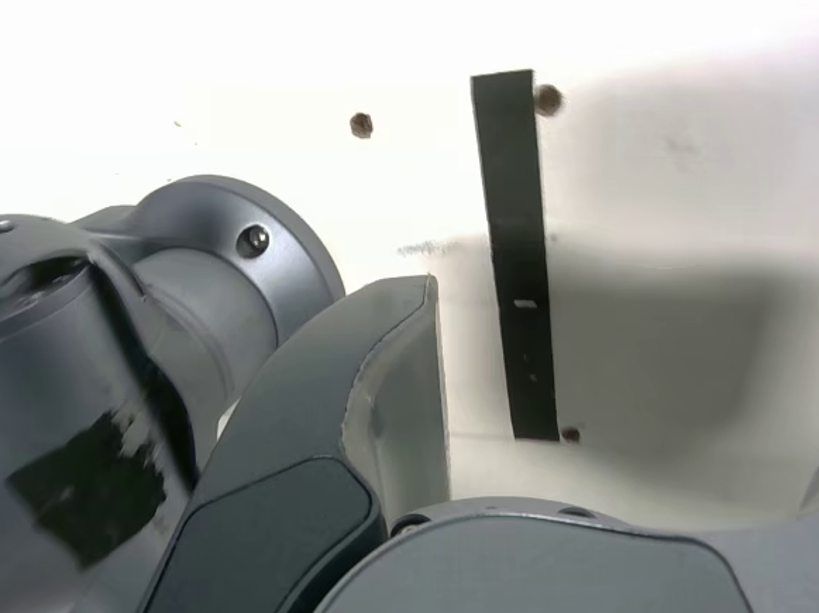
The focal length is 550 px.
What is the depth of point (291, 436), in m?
0.08
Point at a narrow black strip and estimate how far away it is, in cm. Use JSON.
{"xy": [502, 95], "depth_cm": 17.3}
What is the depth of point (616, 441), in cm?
23.1
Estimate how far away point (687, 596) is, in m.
0.05
